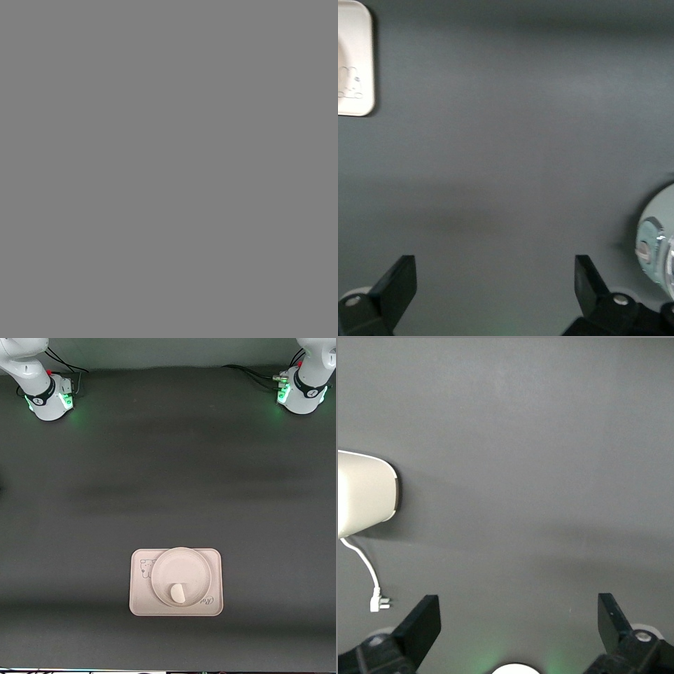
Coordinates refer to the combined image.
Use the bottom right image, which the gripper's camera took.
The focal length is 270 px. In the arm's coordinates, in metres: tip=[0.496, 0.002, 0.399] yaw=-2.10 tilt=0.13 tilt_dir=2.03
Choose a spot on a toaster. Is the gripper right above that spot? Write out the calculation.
Toaster: at (350, 495)
Going straight down, the gripper lands at: (546, 500)
Gap right in the image: about -0.309 m
Gap up in the image: about 0.036 m
Image right, in the arm's axes = (cos(yaw), sin(yaw)) = (cos(-2.10), sin(-2.10)) = (-0.505, -0.863)
Image up, in the arm's axes = (-sin(yaw), cos(yaw)) = (0.863, -0.505)
Move = gap right * image right + gap up * image up = -0.309 * (-0.505, -0.863) + 0.036 * (0.863, -0.505) = (0.187, 0.248) m
Goal = tip + move = (0.496, 0.002) + (0.187, 0.248) = (0.683, 0.250) m
Length of the move = sqrt(0.187^2 + 0.248^2) = 0.311 m
Lined up (within 0.02 m)? 0.311 >= 0.02, so no
